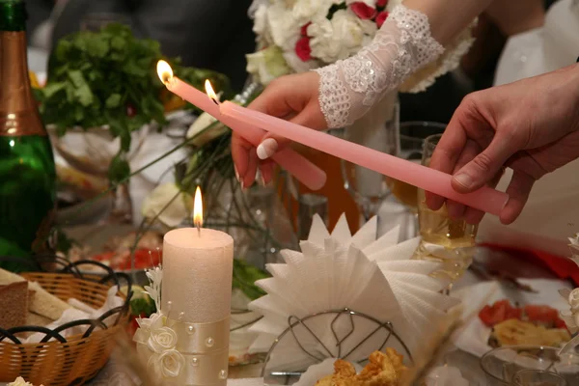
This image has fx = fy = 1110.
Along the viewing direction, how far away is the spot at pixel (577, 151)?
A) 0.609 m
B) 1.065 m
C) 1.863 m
B
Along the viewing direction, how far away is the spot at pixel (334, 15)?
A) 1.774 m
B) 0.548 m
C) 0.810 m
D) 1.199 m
D
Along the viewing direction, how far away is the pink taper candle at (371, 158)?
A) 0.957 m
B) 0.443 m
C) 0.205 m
A
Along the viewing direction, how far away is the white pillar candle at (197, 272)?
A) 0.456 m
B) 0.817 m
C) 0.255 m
B
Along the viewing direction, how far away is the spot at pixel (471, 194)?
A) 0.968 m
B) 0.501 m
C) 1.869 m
A
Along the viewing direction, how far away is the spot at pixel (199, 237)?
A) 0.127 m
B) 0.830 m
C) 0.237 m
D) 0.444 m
B
